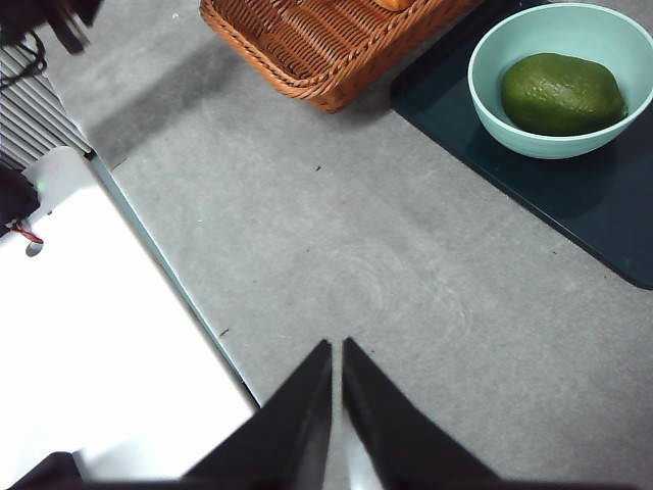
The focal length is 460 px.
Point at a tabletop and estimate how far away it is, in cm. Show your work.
Location: (408, 306)
Opposite edges: (249, 384), (437, 146)
Span in the image = √((437 - 249)² + (384 - 146)²) = 303 px
Physical span ≈ 23.9 cm
Distance from the camera = focal length × physical span / span in the image = 460 × 23.9 / 303 = 36.3 cm
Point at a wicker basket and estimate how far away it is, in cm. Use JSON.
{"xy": [306, 45], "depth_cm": 45.7}
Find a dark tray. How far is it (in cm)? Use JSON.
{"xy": [602, 204], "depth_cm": 32.4}
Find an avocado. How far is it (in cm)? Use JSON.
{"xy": [561, 94], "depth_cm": 30.9}
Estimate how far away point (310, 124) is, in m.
0.425
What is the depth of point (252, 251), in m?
0.384
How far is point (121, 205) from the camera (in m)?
0.445
